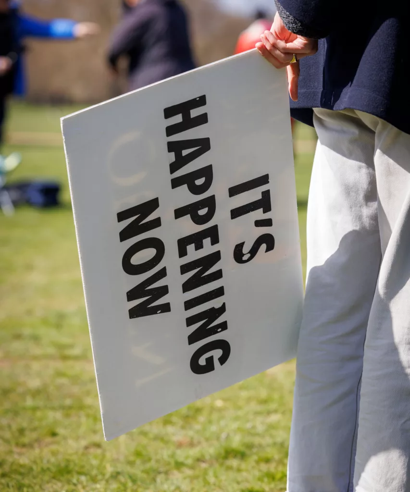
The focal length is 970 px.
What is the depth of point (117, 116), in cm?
157.9
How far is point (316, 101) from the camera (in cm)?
158.1
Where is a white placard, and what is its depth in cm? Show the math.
Pixel: (186, 237)
Edges: (168, 411), (204, 68)
Size in the image = sqrt((204 - 168)**2 + (411 - 68)**2) = 345 px
Actual size ~ 59.0 cm
Distance from the camera = focal length * actual size / size in the image = 970 * 59.0 / 345 = 165.9 cm
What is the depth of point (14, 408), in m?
2.288
